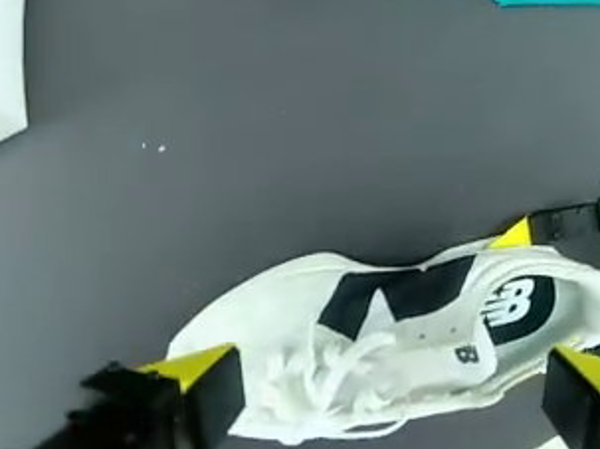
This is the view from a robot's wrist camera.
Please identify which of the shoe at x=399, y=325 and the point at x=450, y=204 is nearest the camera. the shoe at x=399, y=325
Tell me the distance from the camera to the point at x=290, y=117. approximately 29.1 cm
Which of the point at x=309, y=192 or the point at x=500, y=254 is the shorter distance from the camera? the point at x=500, y=254
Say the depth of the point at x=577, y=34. approximately 30.3 cm
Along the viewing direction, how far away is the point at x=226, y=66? approximately 28.8 cm
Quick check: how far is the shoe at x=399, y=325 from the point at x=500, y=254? approximately 8.1 cm
